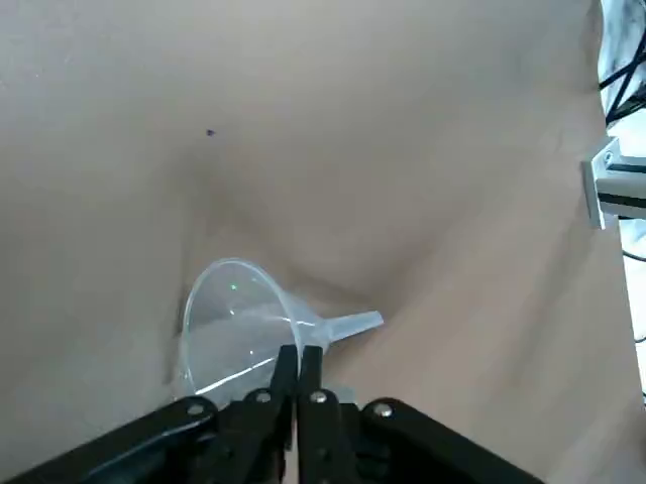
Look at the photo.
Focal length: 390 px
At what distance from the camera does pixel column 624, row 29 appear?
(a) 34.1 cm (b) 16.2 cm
a
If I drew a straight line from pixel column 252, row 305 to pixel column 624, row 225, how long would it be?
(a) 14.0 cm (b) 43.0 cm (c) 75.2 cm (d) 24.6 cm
b
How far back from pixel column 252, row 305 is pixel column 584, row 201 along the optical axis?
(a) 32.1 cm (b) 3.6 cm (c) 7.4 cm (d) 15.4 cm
d
